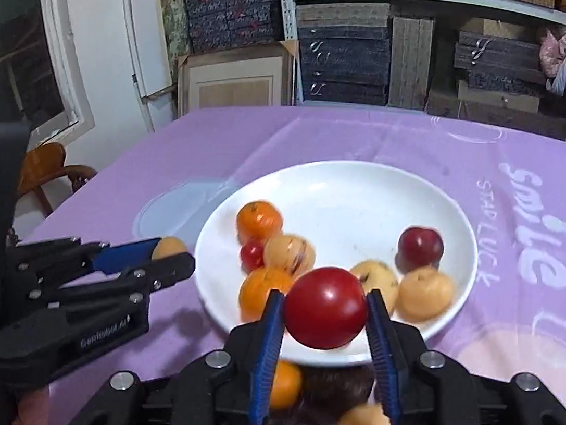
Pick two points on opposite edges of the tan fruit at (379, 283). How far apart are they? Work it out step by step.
Real size ~ 4.0 cm
Edge pixels: (363, 261), (395, 304)
Size in the image = sqrt((395 - 363)**2 + (304 - 261)**2) = 54 px
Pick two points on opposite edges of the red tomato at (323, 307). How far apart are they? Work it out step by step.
Real size ~ 2.9 cm
Edge pixels: (314, 269), (333, 348)
Size in the image = sqrt((333 - 314)**2 + (348 - 269)**2) = 81 px
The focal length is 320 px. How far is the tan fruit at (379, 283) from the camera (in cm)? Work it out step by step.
Depth = focal length * real size / size in the image = 320 * 4.0 / 54 = 23.7 cm
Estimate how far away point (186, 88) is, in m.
1.406
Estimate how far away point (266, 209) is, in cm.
30.4
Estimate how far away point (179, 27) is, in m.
1.334
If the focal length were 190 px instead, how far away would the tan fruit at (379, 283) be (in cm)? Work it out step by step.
Depth = focal length * real size / size in the image = 190 * 4.0 / 54 = 14.1 cm
